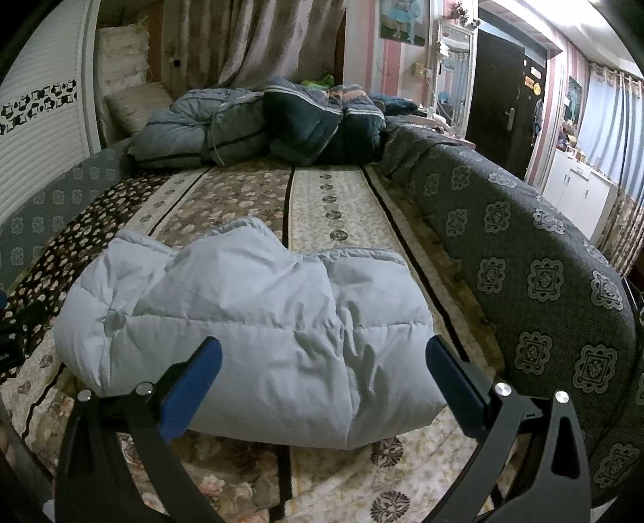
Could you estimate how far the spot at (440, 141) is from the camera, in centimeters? around 67.5 centimeters
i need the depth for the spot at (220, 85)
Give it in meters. around 1.414 meters
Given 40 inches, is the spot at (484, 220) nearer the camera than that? yes
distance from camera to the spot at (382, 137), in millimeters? around 1005 millimeters
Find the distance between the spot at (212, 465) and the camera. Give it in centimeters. around 20.9 centimeters
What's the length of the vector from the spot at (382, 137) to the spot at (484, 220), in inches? around 29.2 inches
